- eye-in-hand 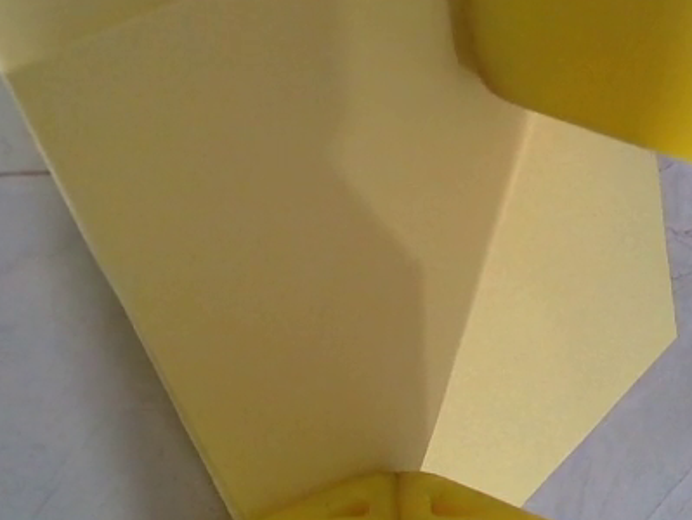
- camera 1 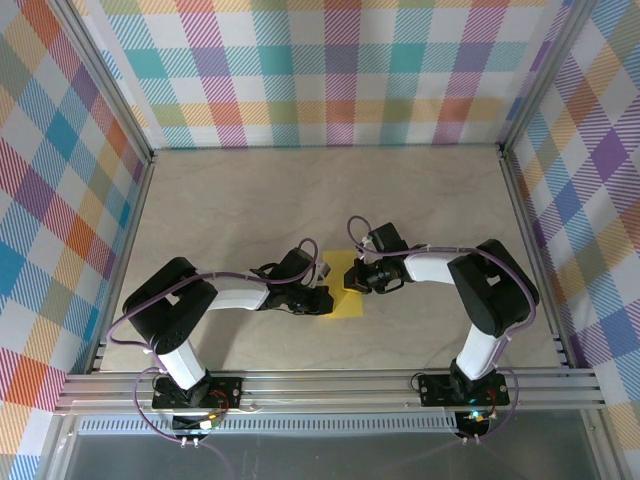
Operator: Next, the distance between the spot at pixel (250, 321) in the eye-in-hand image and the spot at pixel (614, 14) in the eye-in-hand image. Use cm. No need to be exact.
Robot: approx. 5 cm
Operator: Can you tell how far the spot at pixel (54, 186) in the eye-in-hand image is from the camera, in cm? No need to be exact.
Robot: approx. 6 cm
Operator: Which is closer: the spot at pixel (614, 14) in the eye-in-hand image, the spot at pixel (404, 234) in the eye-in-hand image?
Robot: the spot at pixel (614, 14) in the eye-in-hand image
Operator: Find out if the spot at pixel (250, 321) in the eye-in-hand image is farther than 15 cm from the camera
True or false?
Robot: false
